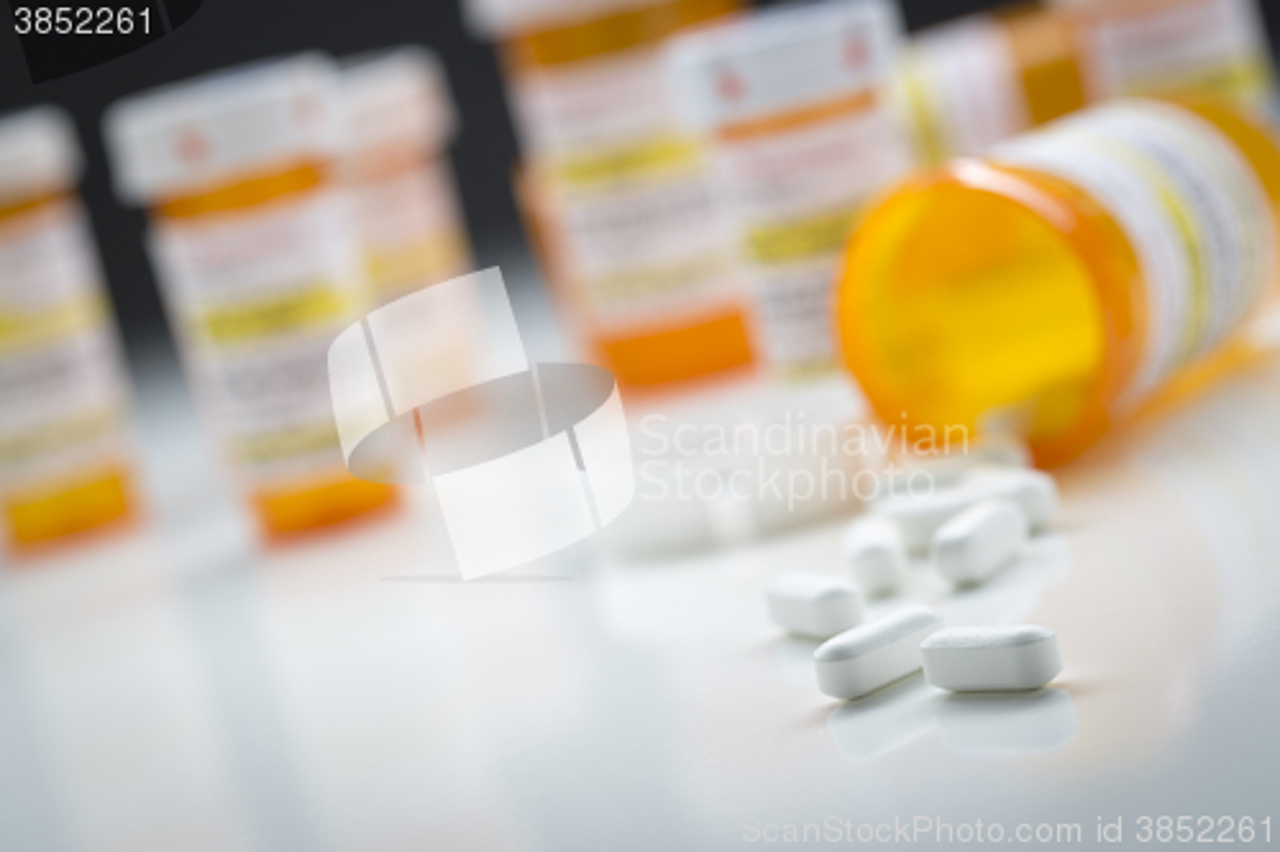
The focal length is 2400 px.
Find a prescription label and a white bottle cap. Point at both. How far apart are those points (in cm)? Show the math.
Prescription label: pixel (264, 328), depth: about 39.3 cm
White bottle cap: pixel (221, 126), depth: about 38.6 cm
Gap in the image plane: about 3.3 cm
Depth gap = 39.3 - 38.6 = 0.7 cm
Total distance = sqrt(gap in the image plane^2 + depth gap^2) = sqrt(3.3^2 + 0.7^2) = 3.4 cm
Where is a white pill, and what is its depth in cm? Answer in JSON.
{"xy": [992, 658], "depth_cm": 27.9}
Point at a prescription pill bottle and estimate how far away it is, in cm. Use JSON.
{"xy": [254, 269], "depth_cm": 39.1}
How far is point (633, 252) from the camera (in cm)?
44.2
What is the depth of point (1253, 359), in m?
0.39
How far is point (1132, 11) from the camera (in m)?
0.42
